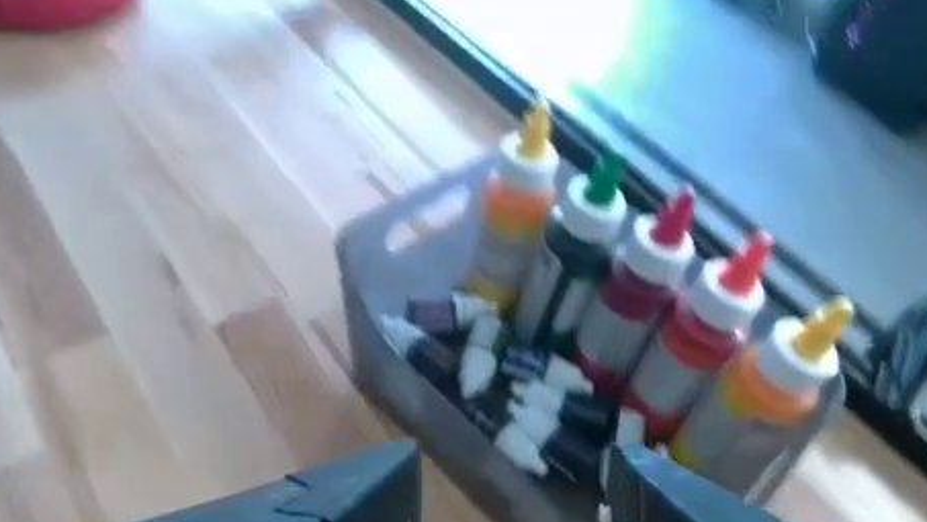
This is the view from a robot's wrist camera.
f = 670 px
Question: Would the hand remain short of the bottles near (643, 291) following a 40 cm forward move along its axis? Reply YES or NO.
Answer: NO

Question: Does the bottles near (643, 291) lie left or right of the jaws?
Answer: right

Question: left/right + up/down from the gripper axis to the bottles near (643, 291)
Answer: right: 7.0 cm / down: 2.3 cm

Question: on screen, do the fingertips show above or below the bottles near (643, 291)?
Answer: below

